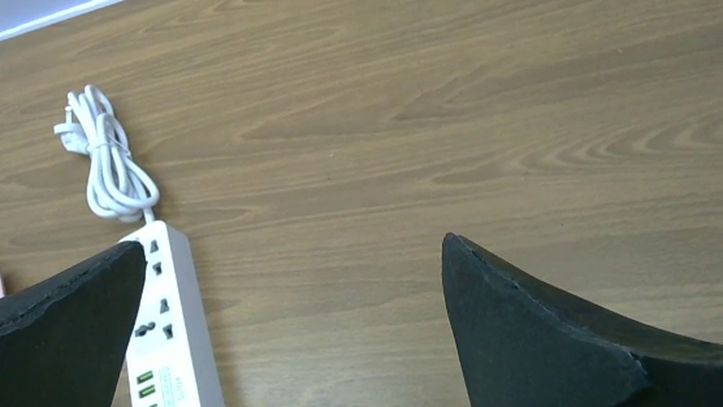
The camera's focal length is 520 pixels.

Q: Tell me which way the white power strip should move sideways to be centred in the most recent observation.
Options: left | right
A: right
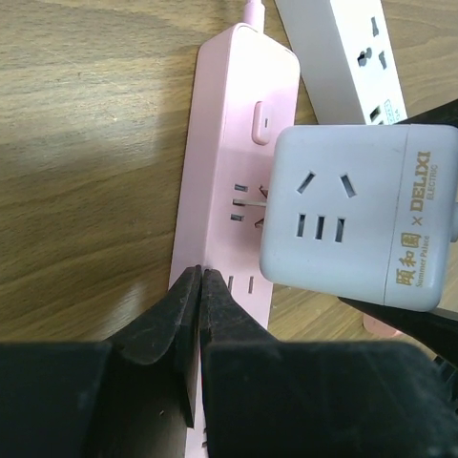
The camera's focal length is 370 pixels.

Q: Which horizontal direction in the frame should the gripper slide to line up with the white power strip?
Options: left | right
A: right
